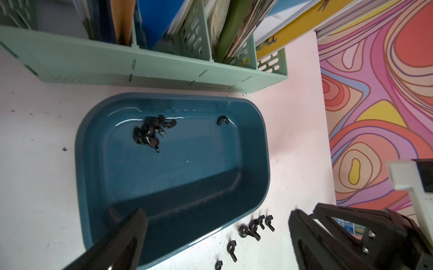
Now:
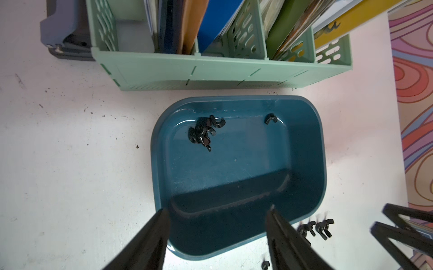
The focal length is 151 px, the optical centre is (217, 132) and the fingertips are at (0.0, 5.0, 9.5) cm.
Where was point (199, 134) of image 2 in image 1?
[145, 134]
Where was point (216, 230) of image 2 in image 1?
[163, 236]
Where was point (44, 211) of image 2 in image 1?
out of view
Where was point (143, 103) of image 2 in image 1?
[74, 98]
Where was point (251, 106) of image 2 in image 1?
[203, 108]
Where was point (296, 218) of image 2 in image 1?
[243, 213]
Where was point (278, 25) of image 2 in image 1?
[225, 32]
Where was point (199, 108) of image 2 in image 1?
[146, 107]
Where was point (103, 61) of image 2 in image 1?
[4, 39]
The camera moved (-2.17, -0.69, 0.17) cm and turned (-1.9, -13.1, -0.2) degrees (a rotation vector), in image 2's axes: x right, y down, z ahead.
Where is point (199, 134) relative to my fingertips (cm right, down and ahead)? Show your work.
Match in image 1: (145, 134)
Lens distortion: small
Corrected for the turn = (145, 134) rotated by (1.9, 13.1, 0.2) degrees = (184, 129)
Parallax in x = 184 - 199 = -15 px
Pixels from centre = 184 - 217 = -33 px
Depth = (focal length × move right - pixels from centre × move ahead) / parallax = (151 × (-2.17) - (-33) × 0.17) / (-15) = (-327.67 - (-5.61)) / (-15) = -322.06 / (-15) = 21.5 cm
Right of the camera = (x - centre x) × depth / focal length = (199 - 217) × 21.5 / 151 = -2.6 cm
Down from the camera = (y - centre y) × depth / focal length = (134 - 132) × 21.5 / 151 = 0.3 cm
Offset = (right, down, depth) - fingertips = (-2.6, 0.3, 21.5) - (0.0, 5.0, 9.5) = (-2.6, -4.7, 12.0) cm
Between the fingers? no
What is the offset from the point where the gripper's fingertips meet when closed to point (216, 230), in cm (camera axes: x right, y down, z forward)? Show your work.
Match in image 1: (163, 236)
Lens distortion: small
Corrected for the turn = (163, 236) rotated by (1.9, 13.1, 0.2) degrees = (200, 224)
Parallax in x = 200 - 216 = -16 px
Pixels from centre = 200 - 217 = -17 px
Depth = (focal length × move right - pixels from centre × move ahead) / parallax = (151 × (-2.17) - (-17) × 0.17) / (-16) = (-327.67 - (-2.89)) / (-16) = -324.78 / (-16) = 20.3 cm
Right of the camera ≈ -0.1 cm
Down from the camera ≈ 12.4 cm
Offset = (right, down, depth) - fingertips = (-0.1, 12.4, 20.3) - (0.0, 5.0, 9.5) = (-0.1, 7.4, 10.8) cm
Between the fingers? no
